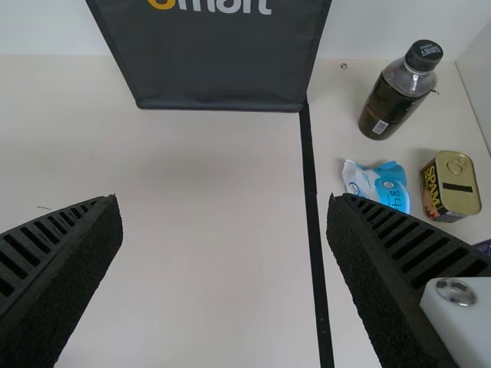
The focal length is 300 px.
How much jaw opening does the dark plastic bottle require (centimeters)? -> 7.2
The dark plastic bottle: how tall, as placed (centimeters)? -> 16.9
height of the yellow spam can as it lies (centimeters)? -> 4.7
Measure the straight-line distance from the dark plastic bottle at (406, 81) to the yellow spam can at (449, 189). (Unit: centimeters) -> 17.1
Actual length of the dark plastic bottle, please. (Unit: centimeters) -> 17.0
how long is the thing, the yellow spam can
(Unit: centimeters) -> 10.9
